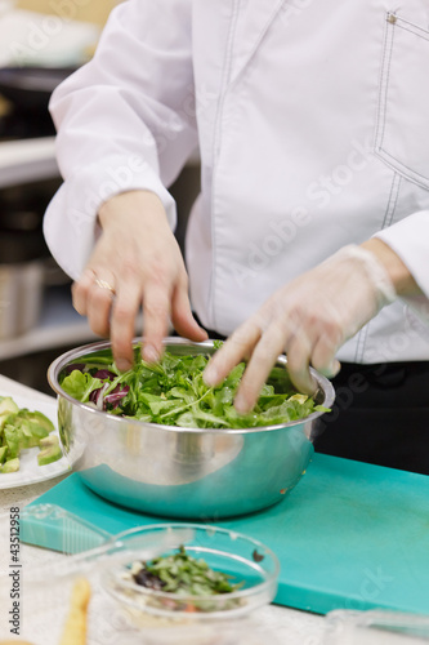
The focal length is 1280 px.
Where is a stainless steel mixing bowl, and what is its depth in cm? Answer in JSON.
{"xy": [184, 454], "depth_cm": 116.6}
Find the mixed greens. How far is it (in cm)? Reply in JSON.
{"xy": [179, 392], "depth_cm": 124.9}
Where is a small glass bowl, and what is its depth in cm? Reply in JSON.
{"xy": [217, 557], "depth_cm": 108.3}
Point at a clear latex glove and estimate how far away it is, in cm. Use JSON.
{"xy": [305, 323], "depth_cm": 117.0}
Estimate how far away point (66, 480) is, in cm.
127.9
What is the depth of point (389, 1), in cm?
134.9
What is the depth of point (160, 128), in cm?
159.5
